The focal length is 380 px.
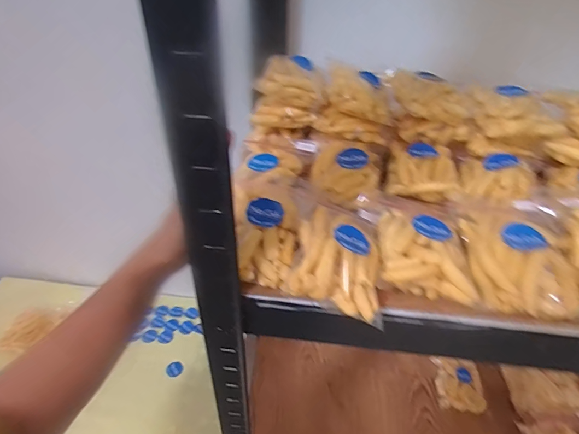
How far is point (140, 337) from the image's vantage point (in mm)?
672

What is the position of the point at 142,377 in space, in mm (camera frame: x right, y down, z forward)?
(-243, 265, 609)

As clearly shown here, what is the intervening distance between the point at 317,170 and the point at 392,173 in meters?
0.071

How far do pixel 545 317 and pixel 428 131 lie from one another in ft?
0.615

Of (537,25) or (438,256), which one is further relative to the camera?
(537,25)

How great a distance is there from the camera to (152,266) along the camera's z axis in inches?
13.60

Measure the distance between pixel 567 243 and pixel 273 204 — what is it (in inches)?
8.49

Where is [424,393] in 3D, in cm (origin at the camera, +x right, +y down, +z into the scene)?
(23.0, 30.3, 65.9)

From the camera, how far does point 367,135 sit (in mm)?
380

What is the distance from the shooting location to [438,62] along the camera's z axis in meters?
0.501

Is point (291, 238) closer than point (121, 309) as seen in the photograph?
Yes

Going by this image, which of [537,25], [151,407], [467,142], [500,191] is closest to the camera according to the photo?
[500,191]

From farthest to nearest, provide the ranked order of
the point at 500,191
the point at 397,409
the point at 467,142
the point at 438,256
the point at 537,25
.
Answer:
the point at 397,409 > the point at 537,25 > the point at 467,142 > the point at 500,191 > the point at 438,256

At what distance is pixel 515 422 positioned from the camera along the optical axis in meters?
0.634

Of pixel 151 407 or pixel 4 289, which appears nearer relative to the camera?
pixel 151 407

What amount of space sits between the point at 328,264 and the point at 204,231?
8.4 cm

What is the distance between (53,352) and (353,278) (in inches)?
11.50

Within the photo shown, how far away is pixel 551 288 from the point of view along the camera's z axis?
0.259 metres

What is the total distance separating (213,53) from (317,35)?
0.318 metres

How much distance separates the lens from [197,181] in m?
0.206

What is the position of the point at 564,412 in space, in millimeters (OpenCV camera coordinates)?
(401, 286, 573)

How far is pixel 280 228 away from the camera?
0.278 meters

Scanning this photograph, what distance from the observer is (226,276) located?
25.3cm
